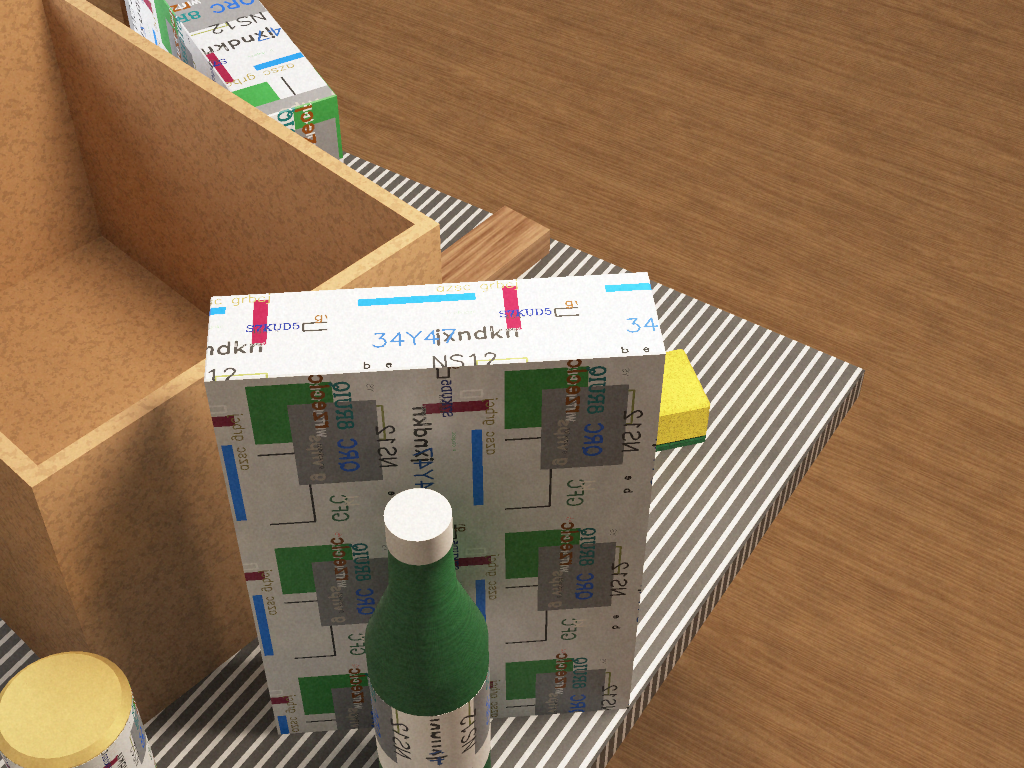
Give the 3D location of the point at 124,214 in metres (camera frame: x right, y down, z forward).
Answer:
(-0.283, -0.124, 1.087)

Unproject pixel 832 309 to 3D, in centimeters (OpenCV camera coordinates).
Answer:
(50.7, -11.8, 235.6)

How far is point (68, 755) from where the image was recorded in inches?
27.30

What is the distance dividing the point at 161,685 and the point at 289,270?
27.1 cm

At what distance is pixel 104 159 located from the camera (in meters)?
1.06

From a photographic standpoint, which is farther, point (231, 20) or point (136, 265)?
point (136, 265)

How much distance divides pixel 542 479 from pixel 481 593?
91 millimetres

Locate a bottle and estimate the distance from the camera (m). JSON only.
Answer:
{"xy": [427, 646], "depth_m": 0.689}

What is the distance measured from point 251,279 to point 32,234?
0.673 feet

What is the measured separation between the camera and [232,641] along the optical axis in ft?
2.85

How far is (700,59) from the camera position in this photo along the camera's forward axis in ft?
9.34

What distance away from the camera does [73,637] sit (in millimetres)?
783

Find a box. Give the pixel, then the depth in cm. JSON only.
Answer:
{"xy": [466, 427], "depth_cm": 67.1}

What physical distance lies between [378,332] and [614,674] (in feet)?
0.90

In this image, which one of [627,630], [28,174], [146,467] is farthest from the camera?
[28,174]

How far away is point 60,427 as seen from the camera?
39.38 inches

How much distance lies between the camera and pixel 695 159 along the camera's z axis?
8.622ft

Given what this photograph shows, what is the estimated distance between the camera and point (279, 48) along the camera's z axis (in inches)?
37.87

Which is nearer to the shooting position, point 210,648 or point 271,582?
point 271,582
